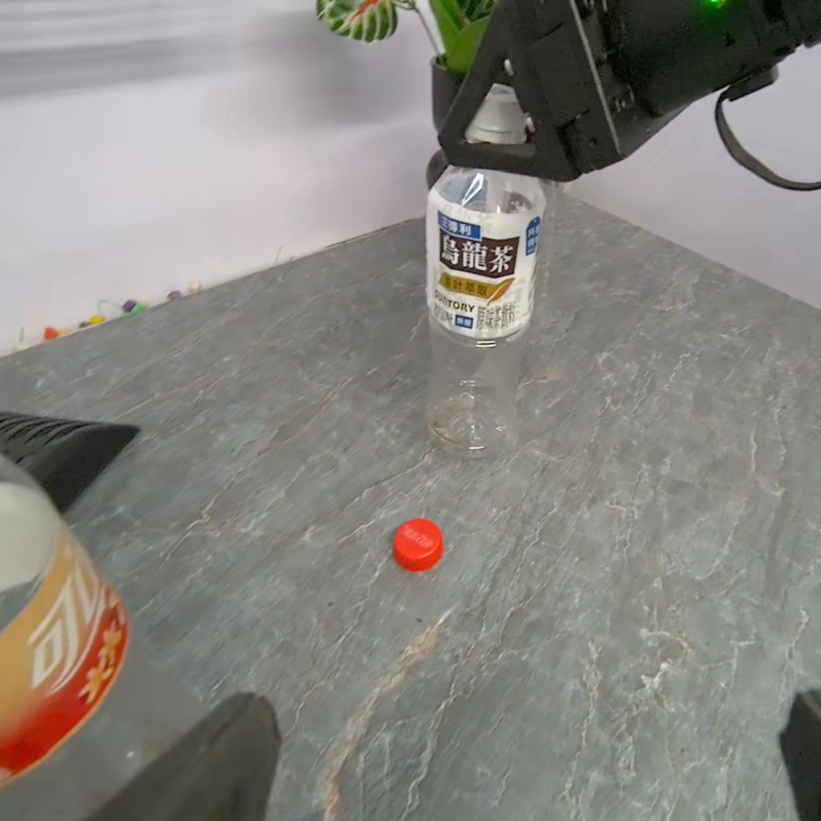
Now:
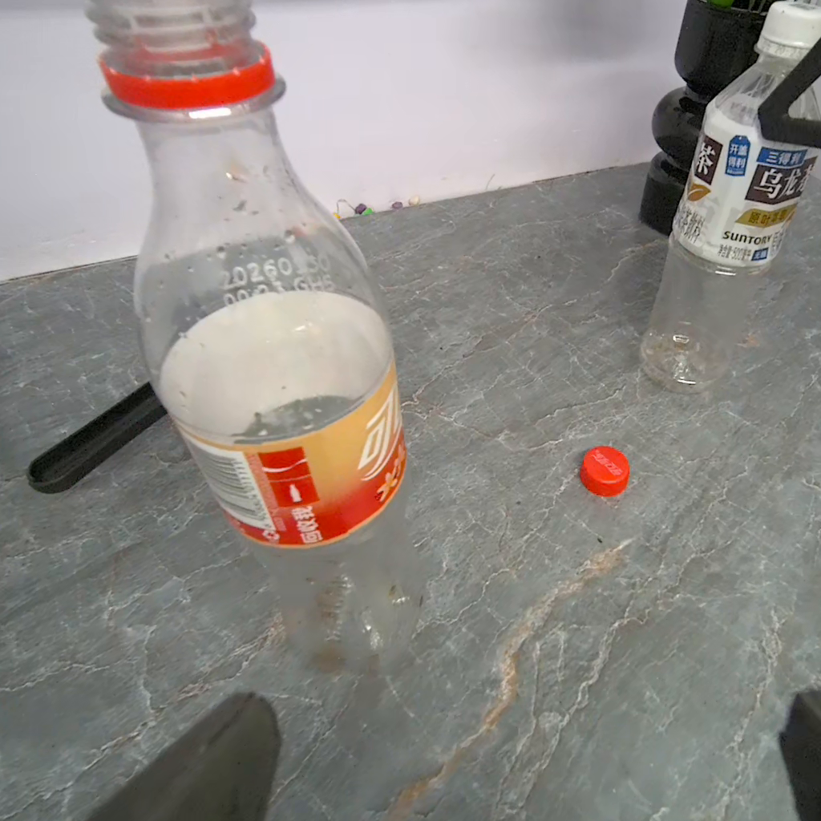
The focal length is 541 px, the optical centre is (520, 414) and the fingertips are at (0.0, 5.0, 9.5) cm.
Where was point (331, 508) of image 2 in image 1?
[8, 741]
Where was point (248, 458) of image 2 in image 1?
out of view
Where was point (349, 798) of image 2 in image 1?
out of view
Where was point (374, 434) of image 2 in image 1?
[46, 643]
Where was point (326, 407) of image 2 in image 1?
out of view
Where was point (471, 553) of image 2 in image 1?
[281, 677]
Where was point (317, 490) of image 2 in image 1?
out of view
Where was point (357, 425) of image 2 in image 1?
[9, 648]
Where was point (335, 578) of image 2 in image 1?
[78, 785]
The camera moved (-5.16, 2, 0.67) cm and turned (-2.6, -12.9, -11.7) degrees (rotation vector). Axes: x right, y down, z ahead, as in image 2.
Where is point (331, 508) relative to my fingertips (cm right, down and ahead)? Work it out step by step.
Same point in image 1: (8, 741)
Lens distortion: small
Corrected for the turn = (8, 741) rotated by (2.6, 12.9, 11.7) degrees = (167, 580)
Disparity in x = 167 - 331 = -164 px
Pixels from centre = 167 - 520 = -353 px
Depth = (focal length × move right - pixels from centre × move ahead) / disparity = (541 × (-5.16) - (-353) × 0.67) / (-164) = (-2791.56 - (-236.51)) / (-164) = -2555.05 / (-164) = 15.6 cm
Right of the camera ≈ -5.4 cm
Down from the camera ≈ 2.5 cm
Offset = (right, down, depth) - fingertips = (-5.4, 2.5, 15.6) - (0.0, 5.0, 9.5) = (-5.4, -2.5, 6.1) cm
Would closing now pinch that exact spot? no
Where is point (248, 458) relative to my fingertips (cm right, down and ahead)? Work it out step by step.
Same point in image 1: out of view, so can't triangulate
Depth by eye ≈ 13.7 cm
Right of the camera = (x - centre x) × depth / focal length = (248 - 520) × 13.7 / 541 = -6.9 cm
Down from the camera = (y - centre y) × depth / focal length = (458 - 414) × 13.7 / 541 = 1.1 cm
Offset = (right, down, depth) - fingertips = (-6.9, 1.1, 13.7) - (0.0, 5.0, 9.5) = (-6.9, -3.9, 4.2) cm
Would closing now pinch that exact spot? no
